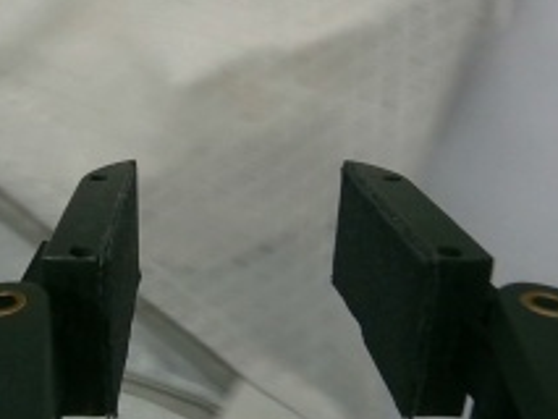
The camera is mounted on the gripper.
| sensor-to-spot at pixel (x=496, y=229) distance | 18cm |
| excess range of the spot at pixel (x=237, y=61) relative to the spot at pixel (x=504, y=182) | 3cm |
| camera depth of the spot at pixel (x=417, y=320) | 8cm |
| far object the spot at pixel (x=87, y=286) vs the spot at pixel (x=485, y=43) | the spot at pixel (x=485, y=43) |
| depth reading for the spot at pixel (x=472, y=278) | 8cm |
